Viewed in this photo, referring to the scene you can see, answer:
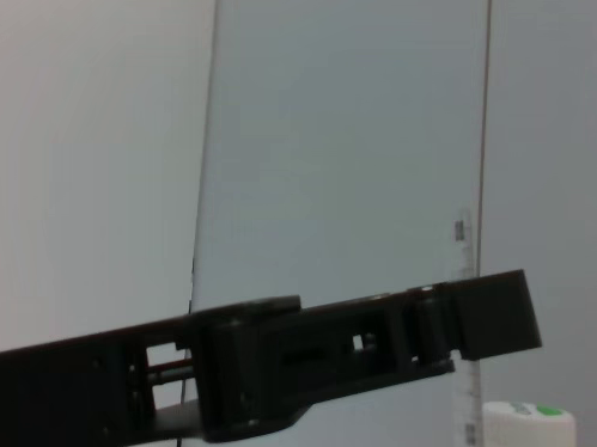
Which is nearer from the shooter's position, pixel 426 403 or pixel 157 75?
pixel 426 403

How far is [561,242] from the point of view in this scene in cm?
49.8

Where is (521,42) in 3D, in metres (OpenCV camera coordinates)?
(0.164, -0.134, 0.537)

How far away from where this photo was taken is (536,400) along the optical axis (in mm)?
502

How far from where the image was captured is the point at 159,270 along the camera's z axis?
814 millimetres

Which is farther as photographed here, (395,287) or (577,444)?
(395,287)

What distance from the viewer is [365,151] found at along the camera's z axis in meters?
0.649

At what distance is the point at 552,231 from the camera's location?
1.654 feet

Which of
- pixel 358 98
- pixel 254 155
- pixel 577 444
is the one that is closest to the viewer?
pixel 577 444

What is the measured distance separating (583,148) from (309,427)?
348 millimetres

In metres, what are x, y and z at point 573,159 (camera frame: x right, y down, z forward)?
(0.186, -0.044, 0.497)

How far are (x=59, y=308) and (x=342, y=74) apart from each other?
1.215ft

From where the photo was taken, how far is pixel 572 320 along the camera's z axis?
1.598ft

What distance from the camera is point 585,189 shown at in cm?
48.9

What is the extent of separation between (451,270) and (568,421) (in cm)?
31.6

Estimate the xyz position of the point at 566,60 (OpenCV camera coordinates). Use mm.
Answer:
(186, -114, 509)

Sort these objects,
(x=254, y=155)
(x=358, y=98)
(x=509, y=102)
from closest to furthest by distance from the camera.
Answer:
(x=509, y=102) < (x=358, y=98) < (x=254, y=155)

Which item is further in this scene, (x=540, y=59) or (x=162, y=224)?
(x=162, y=224)

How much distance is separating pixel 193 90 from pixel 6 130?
0.724ft

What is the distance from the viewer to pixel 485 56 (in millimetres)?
561

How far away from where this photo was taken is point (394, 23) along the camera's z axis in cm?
63.7

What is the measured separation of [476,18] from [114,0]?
40.3 cm

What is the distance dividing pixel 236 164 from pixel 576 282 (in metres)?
0.414
